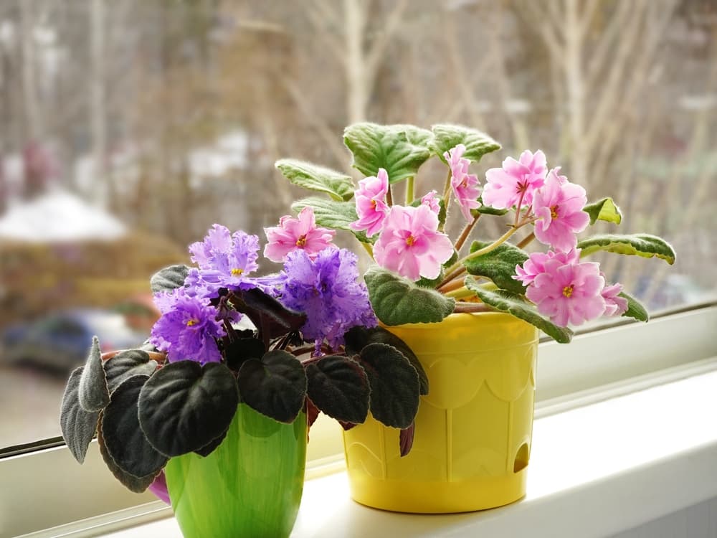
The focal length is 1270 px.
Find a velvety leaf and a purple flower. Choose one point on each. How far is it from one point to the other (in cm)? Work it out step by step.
Velvety leaf: at (520, 309), depth ≈ 74.3 cm
Purple flower: at (325, 294), depth ≈ 74.9 cm
Difference in the image plane ≈ 11.4 cm
Depth difference = 74.9 - 74.3 = 0.6 cm
Total distance = sqrt(difference in the image plane^2 + depth difference^2) = sqrt(11.4^2 + 0.6^2) = 11.4 cm
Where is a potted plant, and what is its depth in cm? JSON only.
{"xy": [462, 300], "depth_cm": 86.1}
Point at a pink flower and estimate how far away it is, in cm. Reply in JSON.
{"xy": [559, 212], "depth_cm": 76.6}
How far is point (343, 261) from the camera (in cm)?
75.7
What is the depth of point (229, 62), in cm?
106.3
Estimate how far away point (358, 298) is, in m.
0.755
